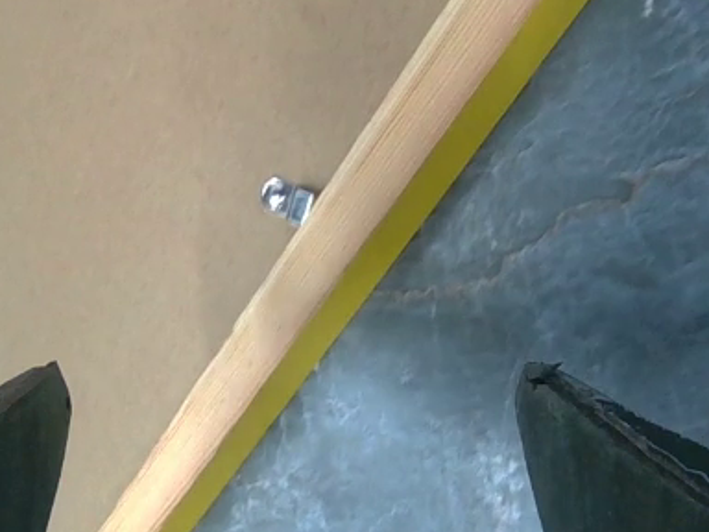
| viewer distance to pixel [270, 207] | 196 millimetres |
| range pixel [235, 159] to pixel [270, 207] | 17 millimetres |
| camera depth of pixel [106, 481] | 233 millimetres |
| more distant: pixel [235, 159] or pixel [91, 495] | Pixel [91, 495] |
